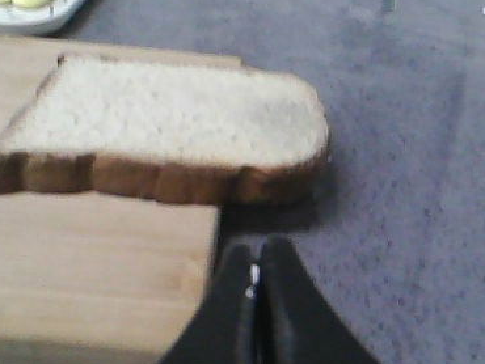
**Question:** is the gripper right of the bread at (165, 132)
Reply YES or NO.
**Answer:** YES

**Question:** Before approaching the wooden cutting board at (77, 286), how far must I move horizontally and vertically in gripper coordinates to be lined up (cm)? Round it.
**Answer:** Go 6 centimetres to the left and 6 centimetres down.

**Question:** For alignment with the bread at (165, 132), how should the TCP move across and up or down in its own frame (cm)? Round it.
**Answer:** To line the gripper up with the bread at (165, 132) in its own frame, it should move 4 centimetres to the left and 3 centimetres down.

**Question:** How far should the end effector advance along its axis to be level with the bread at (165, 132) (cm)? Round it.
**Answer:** 16 centimetres from the fingertips.

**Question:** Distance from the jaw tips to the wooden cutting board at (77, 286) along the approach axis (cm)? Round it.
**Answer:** 8 centimetres ahead.

